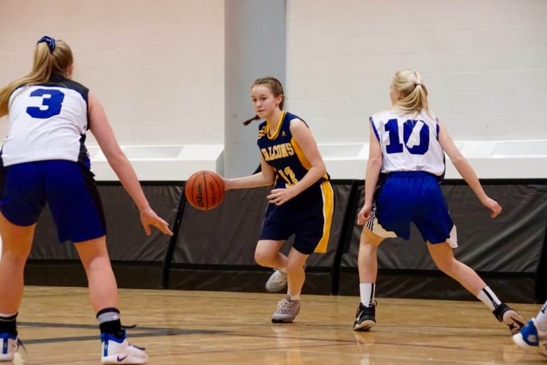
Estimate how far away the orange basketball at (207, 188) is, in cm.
1092.3
